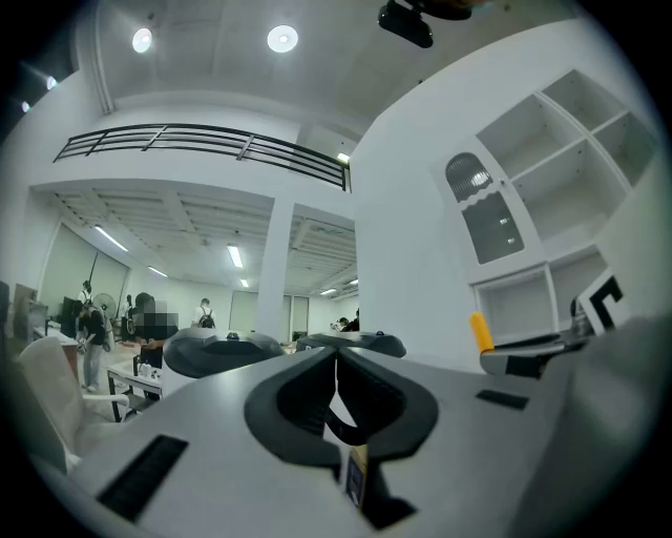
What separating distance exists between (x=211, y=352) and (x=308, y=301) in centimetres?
588.9

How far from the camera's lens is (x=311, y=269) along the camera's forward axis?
172.71 inches

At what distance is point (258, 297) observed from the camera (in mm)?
1229

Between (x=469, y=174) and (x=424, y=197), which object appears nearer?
(x=469, y=174)

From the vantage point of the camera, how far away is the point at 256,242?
292.3 cm

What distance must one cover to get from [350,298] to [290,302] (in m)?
2.386

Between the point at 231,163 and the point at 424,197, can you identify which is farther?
the point at 231,163

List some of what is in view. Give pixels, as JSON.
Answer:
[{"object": "yellow handle", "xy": [480, 332]}]

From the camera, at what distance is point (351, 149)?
330.5 cm

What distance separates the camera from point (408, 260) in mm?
1108

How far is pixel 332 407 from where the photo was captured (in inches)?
22.90

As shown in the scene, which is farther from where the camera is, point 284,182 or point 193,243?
point 193,243

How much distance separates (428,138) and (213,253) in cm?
433.4

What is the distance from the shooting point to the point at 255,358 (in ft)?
1.578

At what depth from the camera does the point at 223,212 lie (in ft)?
6.732

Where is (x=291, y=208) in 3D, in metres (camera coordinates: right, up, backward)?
(-0.457, 0.636, -1.595)

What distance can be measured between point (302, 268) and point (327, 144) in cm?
321.7

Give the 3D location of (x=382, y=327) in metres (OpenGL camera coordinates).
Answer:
(0.409, -0.500, -1.264)
